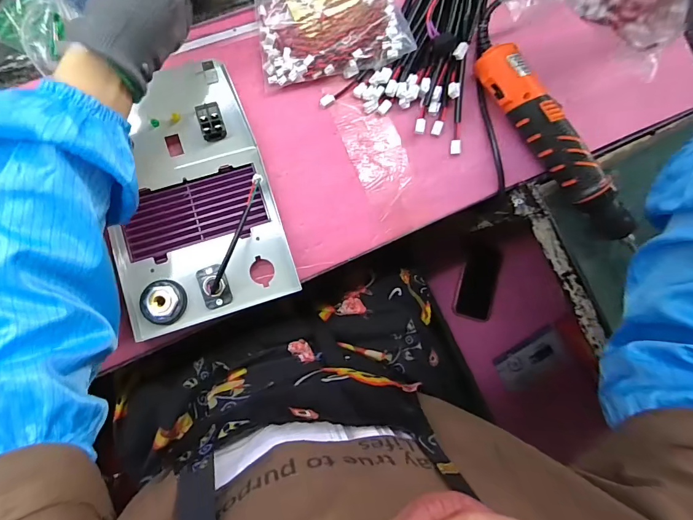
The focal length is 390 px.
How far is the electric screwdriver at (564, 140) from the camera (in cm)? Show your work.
Edges: (486, 47), (626, 237)
Physical span parallel to the image plane ≈ 23.5 cm
Apparent span = √((626 − 486)² + (237 − 47)²) = 236 px
Distance = focal length × physical span ÷ apparent span = 390 × 23.5 ÷ 236 = 38.8 cm
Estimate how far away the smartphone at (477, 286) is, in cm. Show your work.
Edges: (488, 243), (470, 319)
Physical span parallel to the image plane ≈ 15.4 cm
Apparent span = √((488 − 470)² + (319 − 243)²) = 78 px
Distance = focal length × physical span ÷ apparent span = 390 × 15.4 ÷ 78 = 77.0 cm
